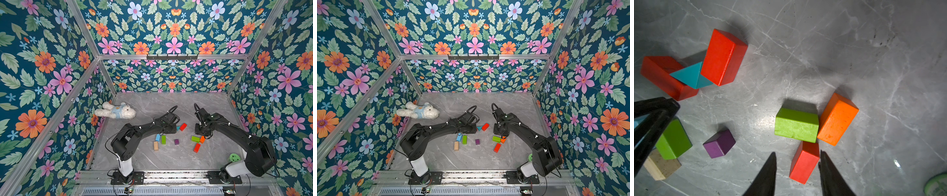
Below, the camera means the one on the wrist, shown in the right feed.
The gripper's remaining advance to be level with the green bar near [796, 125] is 5.8 cm.
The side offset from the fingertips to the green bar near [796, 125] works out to 0.4 cm right.
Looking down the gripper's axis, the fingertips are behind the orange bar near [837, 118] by 5.4 cm.
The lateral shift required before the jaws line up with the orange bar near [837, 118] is 5.7 cm right.
